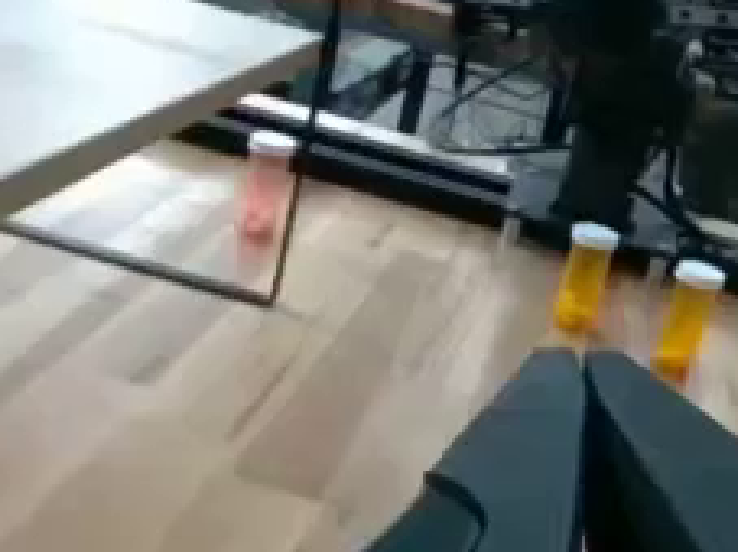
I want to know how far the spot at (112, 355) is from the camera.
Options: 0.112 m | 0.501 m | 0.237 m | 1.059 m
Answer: 0.501 m
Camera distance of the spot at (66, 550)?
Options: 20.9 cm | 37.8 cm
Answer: 37.8 cm
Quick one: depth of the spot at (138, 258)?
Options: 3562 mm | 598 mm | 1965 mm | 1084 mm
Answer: 598 mm
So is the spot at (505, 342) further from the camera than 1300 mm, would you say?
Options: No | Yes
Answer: No
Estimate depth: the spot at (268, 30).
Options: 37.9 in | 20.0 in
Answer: 20.0 in
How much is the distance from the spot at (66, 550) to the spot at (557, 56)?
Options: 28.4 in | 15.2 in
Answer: 15.2 in
